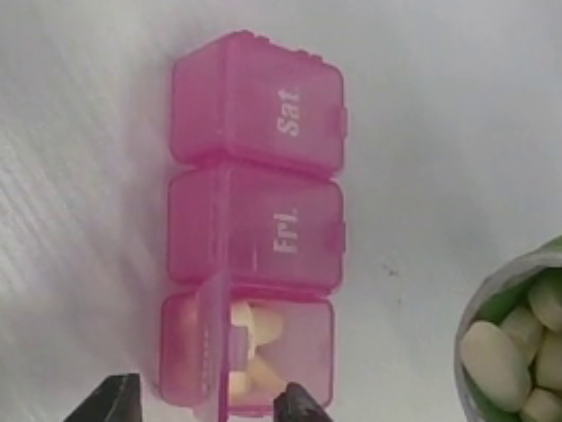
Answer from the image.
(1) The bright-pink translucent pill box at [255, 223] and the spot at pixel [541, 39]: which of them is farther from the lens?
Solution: The spot at pixel [541, 39]
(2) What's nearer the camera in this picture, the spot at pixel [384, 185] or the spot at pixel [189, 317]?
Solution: The spot at pixel [189, 317]
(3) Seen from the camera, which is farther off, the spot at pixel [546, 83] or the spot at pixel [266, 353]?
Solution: The spot at pixel [546, 83]
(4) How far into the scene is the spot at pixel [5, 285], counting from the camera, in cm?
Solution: 17 centimeters
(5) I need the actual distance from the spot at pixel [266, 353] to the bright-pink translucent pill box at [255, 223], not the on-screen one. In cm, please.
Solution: 3 centimeters
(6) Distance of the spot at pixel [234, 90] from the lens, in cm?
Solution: 18 centimeters
